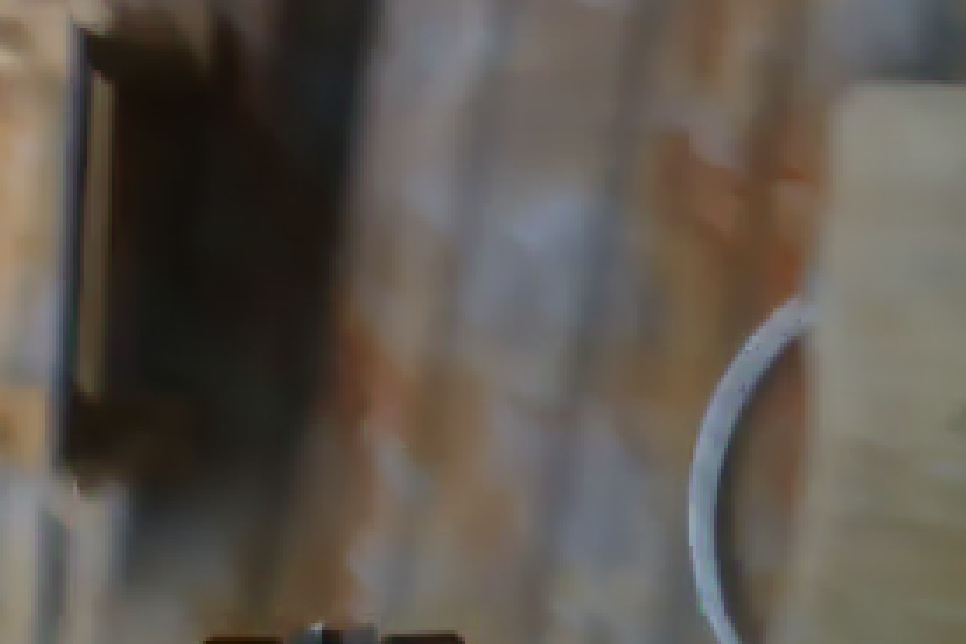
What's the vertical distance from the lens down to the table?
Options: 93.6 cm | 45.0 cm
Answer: 45.0 cm
